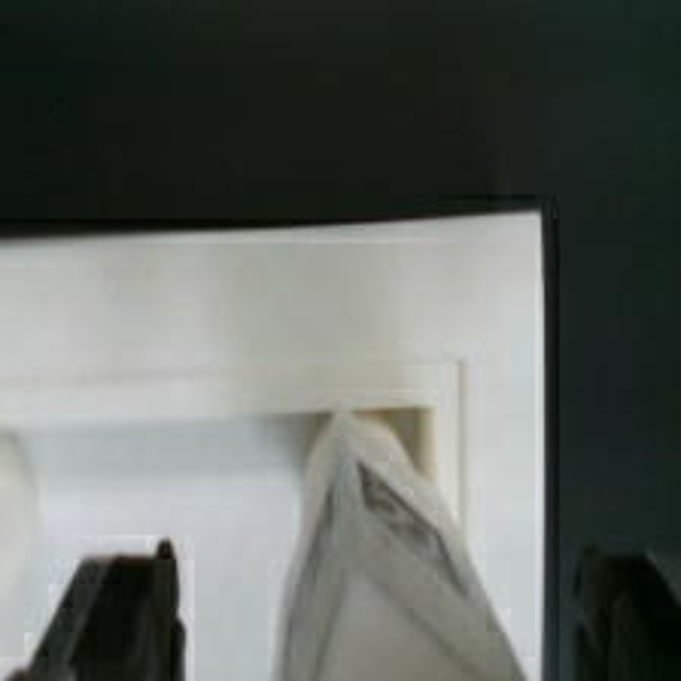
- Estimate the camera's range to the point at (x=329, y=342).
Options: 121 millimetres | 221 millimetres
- 121 millimetres
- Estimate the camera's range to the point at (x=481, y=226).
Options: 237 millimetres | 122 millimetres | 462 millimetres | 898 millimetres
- 122 millimetres
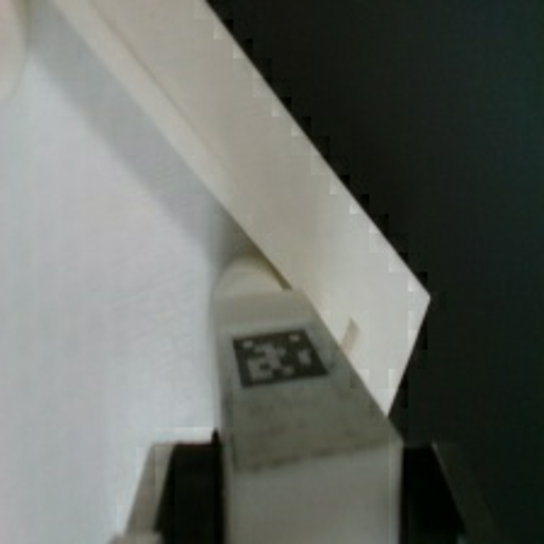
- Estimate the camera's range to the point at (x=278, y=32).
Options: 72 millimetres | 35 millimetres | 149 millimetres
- 149 millimetres
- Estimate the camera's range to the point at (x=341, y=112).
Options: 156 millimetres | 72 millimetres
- 156 millimetres
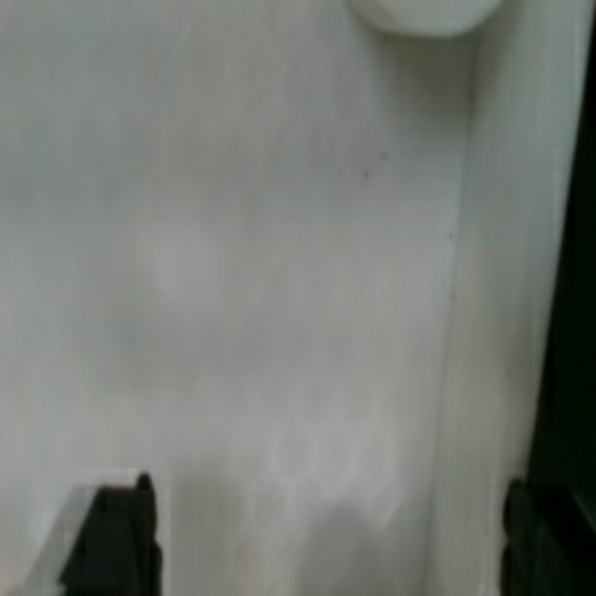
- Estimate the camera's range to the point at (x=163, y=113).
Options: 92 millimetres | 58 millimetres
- 92 millimetres
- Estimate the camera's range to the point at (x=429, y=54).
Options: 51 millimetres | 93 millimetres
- 93 millimetres
